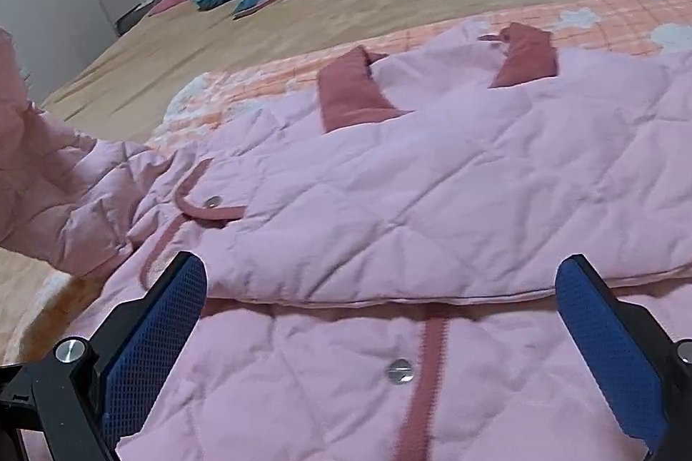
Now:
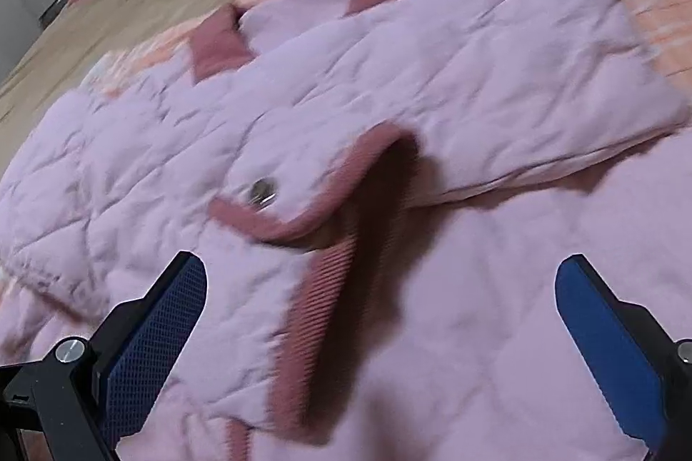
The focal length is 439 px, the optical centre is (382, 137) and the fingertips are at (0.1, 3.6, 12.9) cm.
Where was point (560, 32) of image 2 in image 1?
out of view
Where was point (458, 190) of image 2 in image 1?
[638, 277]
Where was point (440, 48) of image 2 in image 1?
[614, 136]
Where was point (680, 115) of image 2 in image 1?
out of view
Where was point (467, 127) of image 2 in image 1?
[645, 219]
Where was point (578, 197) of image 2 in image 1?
out of view
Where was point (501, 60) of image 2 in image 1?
[672, 157]
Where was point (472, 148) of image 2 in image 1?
[653, 239]
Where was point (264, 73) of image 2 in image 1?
[422, 133]
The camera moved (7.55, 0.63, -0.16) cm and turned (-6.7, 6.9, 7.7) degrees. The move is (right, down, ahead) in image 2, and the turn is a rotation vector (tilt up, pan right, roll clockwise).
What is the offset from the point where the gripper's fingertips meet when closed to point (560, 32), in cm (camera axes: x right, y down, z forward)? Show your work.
Match in image 1: out of view, so can't triangulate
Depth by eye ~ 23.6 cm
Right of the camera ~ 10.4 cm
Down from the camera ~ -6.1 cm
From the fingertips = (right, down, depth) - fingertips = (10.4, -6.1, 23.6) - (0.1, 3.6, 12.9) = (10.3, -9.7, 10.7) cm
Would closing now pinch that exact spot? no
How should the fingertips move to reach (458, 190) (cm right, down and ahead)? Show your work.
Match in image 1: (638, 277)
Lens distortion: too large to triangulate
Depth by eye ~ 20.4 cm
Right of the camera = (x - centre x) * depth / focal length = (458 - 382) * 20.4 / 439 = 3.5 cm
Down from the camera = (y - centre y) * depth / focal length = (190 - 137) * 20.4 / 439 = 2.5 cm
From the fingertips = (right, down, depth) - fingertips = (3.5, 2.5, 20.4) - (0.1, 3.6, 12.9) = (3.4, -1.1, 7.5) cm
Would closing now pinch that exact spot? no
